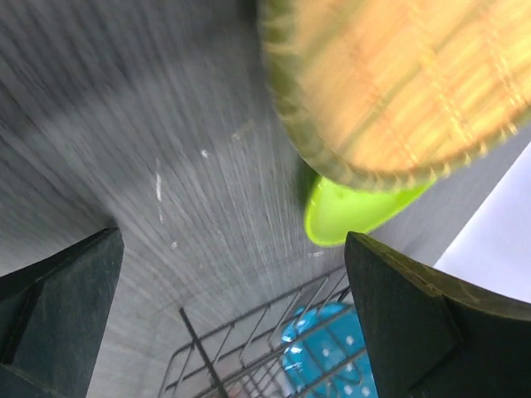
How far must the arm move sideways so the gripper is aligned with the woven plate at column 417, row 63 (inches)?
2.8 in to the right.
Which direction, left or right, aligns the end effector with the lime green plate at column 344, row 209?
Right.
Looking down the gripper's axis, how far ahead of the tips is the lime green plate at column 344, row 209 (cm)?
6.1 cm.
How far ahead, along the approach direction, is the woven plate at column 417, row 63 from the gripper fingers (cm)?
4.6 cm.
